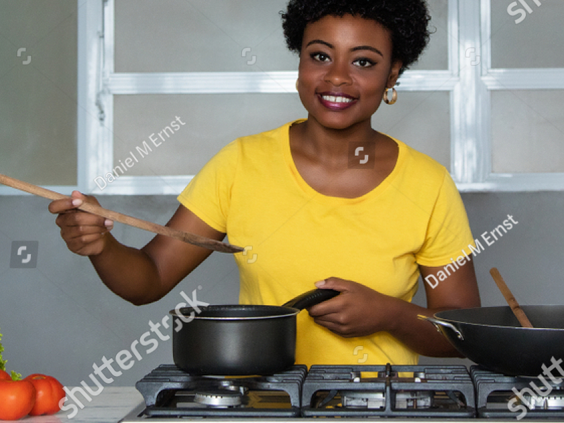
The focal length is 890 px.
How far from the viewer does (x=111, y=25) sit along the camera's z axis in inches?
125

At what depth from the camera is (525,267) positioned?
2976 mm

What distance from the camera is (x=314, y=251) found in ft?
5.50

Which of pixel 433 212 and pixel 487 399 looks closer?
pixel 487 399

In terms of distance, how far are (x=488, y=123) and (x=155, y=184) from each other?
1.18 m

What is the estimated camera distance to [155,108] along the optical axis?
10.4ft

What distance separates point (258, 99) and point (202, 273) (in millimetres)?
634

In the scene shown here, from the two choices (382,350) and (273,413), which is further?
(382,350)

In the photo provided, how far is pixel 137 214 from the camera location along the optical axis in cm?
311

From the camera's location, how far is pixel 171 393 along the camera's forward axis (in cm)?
124

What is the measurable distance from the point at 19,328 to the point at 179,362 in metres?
2.15

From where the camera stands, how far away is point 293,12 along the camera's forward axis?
169 cm

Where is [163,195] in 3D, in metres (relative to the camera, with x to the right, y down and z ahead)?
(-0.41, -0.06, 3.10)

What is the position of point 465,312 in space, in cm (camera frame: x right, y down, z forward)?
(27, 15, 128)

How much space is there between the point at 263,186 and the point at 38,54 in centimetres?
176

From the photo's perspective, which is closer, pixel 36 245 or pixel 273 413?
pixel 273 413

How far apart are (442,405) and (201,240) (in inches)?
15.9

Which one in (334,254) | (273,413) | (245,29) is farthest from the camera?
(245,29)

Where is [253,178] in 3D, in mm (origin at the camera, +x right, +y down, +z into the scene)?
(-56, -64, 1747)

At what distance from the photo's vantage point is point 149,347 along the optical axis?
3.14m

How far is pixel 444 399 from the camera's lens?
120 cm

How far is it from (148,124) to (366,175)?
62.4 inches

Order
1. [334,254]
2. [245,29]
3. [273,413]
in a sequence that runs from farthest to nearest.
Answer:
[245,29], [334,254], [273,413]
